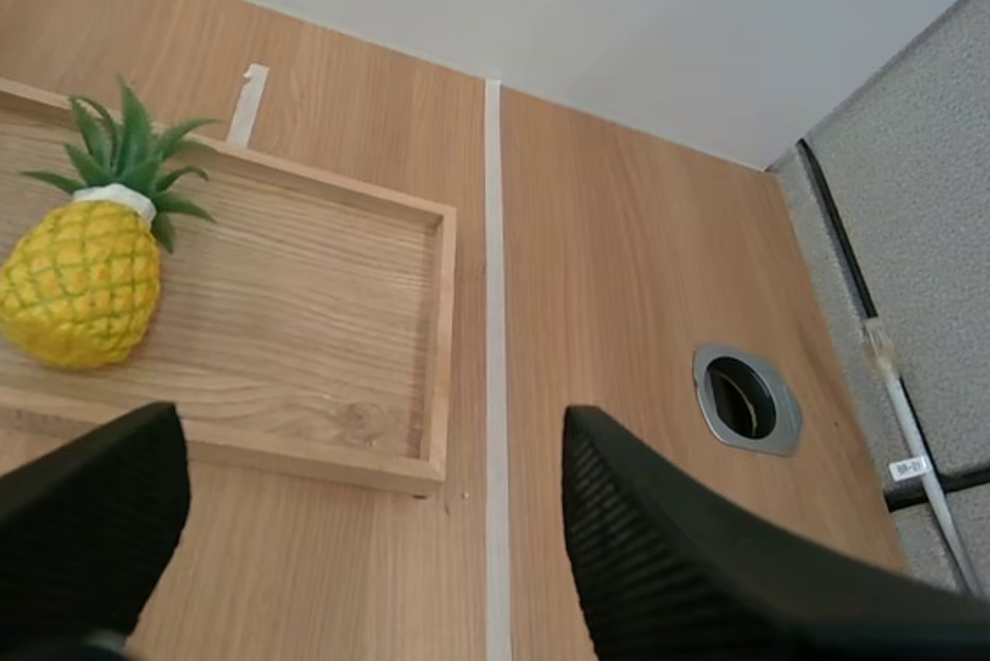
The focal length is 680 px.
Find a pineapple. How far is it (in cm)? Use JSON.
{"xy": [74, 293], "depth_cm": 24.9}
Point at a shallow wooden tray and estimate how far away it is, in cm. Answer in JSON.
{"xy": [297, 344], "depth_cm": 33.2}
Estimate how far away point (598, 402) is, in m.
0.39
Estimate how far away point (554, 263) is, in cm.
43.5
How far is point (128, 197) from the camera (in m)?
0.29
